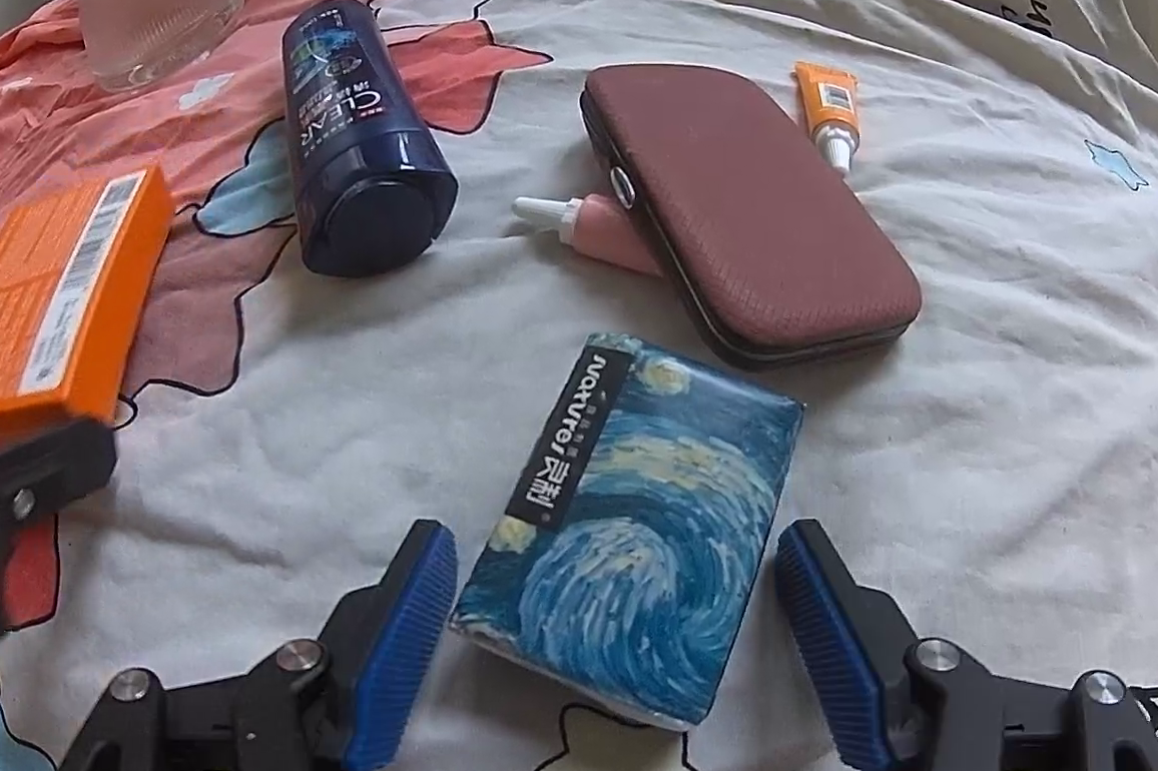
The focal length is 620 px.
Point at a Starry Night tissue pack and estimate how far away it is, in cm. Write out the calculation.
Location: (615, 573)
Edges: (516, 483), (754, 576)
Span in the image = sqrt((754 - 516)^2 + (576 - 483)^2) = 256 px
True span ≈ 4.2 cm
Distance from the camera = focal length * true span / span in the image = 620 * 4.2 / 256 = 10.2 cm
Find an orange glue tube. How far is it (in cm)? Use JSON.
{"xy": [826, 89], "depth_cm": 17.6}
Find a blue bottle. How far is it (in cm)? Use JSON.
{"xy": [376, 189], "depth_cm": 13.2}
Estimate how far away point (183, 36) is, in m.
0.23
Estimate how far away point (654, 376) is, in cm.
11.1
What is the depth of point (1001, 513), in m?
0.12
